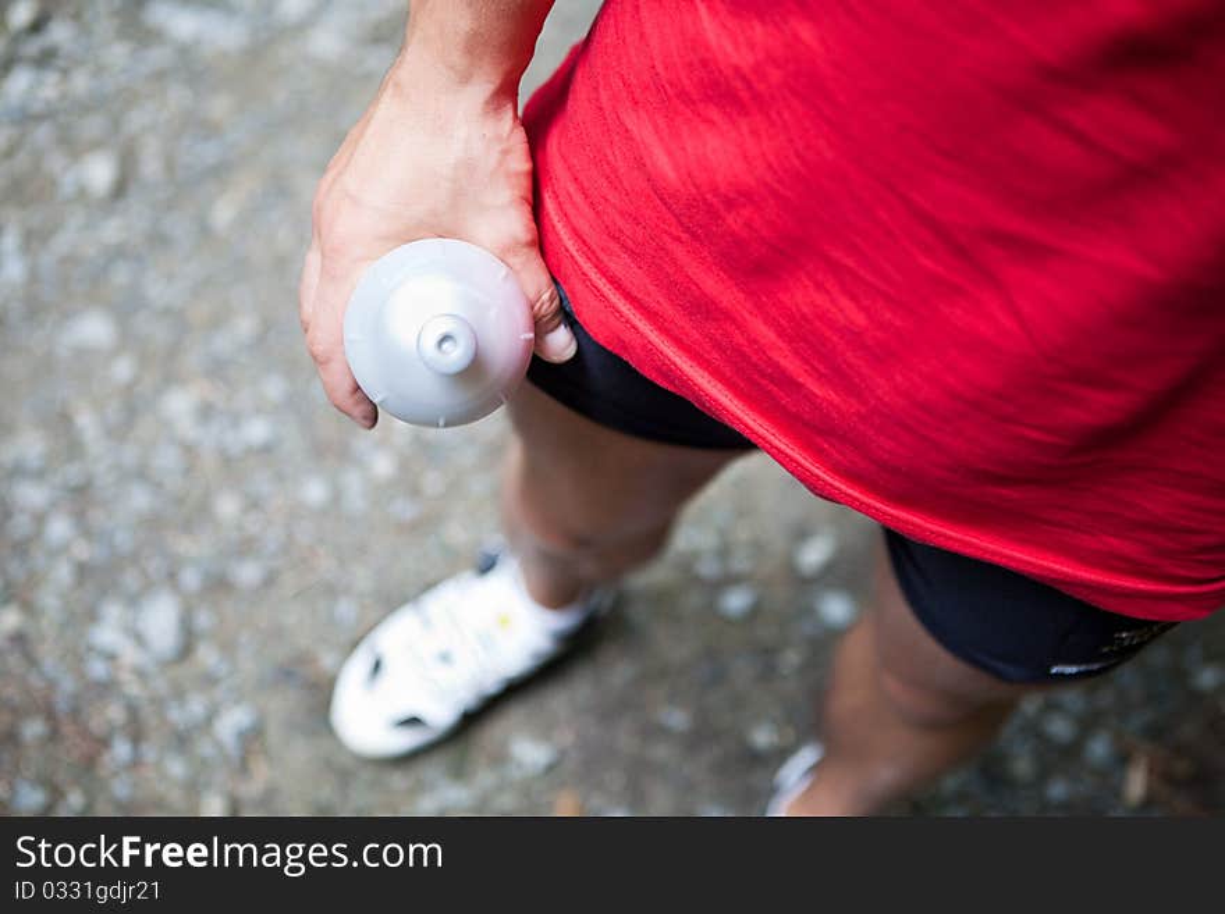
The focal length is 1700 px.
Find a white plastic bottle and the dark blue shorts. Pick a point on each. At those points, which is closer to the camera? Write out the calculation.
White plastic bottle: at (439, 333), depth ≈ 73.2 cm
Dark blue shorts: at (929, 576), depth ≈ 83.7 cm
Comparison: 73.2 < 83.7
Closer: white plastic bottle
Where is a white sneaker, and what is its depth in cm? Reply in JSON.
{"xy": [447, 660], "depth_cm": 124.1}
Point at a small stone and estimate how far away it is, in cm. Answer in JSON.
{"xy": [162, 626], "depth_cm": 130.2}
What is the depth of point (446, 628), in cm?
124.8
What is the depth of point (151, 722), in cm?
127.4
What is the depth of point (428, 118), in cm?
74.7
